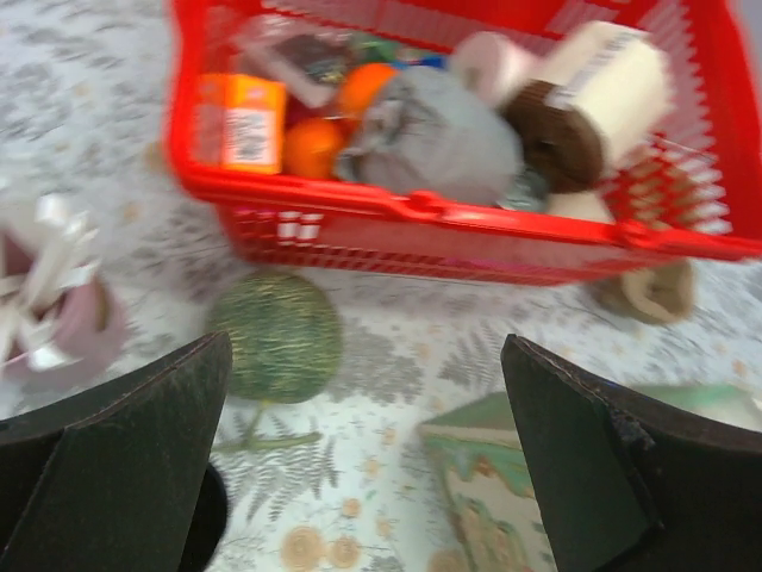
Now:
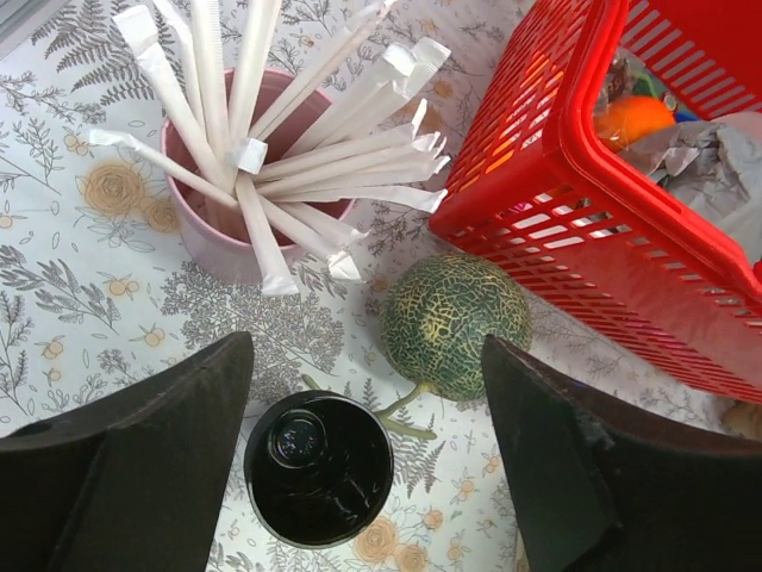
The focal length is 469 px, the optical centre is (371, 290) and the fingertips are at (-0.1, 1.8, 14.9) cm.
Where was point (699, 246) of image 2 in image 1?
[342, 203]
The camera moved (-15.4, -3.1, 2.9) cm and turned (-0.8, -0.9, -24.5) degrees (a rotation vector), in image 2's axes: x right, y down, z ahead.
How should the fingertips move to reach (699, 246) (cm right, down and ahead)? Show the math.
Match in image 1: (342, 203)
Lens distortion: small
Corrected for the turn = (342, 203) rotated by (0.8, 0.9, 24.5) degrees = (389, 194)
Disparity in x = 389 - 699 = -310 px
Pixels from centre = 389 - 371 = 18 px
Depth = (focal length * move right - pixels from centre * move ahead) / disparity = (469 * (-15.4) - 18 * 2.9) / (-310) = (-7222.6 - 52.2) / (-310) = -7274.8 / (-310) = 23.5 cm
Right of the camera ≈ 16.7 cm
Down from the camera ≈ -2.2 cm
From the fingertips = (right, down, depth) - fingertips = (16.7, -2.2, 23.5) - (-0.1, 1.8, 14.9) = (16.8, -4.0, 8.6) cm
If I closed now, would that point be between the fingertips? no
